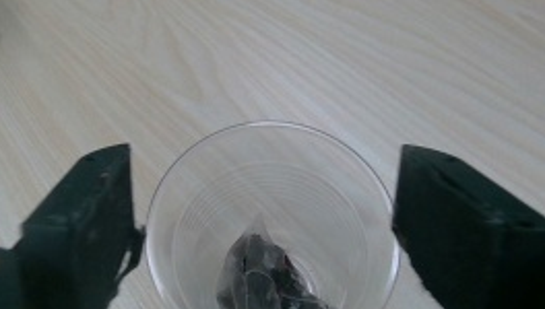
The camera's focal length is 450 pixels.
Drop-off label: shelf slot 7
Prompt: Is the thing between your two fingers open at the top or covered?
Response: Open at the top

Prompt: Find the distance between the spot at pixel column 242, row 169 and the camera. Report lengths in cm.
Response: Estimated at 15.3 centimeters.

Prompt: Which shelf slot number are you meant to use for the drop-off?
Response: Slot 7

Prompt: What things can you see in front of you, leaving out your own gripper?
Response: A clear cup, a dark item in clear wrapping, a pale wood-grain surface

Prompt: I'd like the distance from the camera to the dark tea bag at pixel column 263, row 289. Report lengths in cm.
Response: Its depth is about 17.8 centimeters.

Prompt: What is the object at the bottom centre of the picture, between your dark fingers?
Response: It is a clear plastic cup.

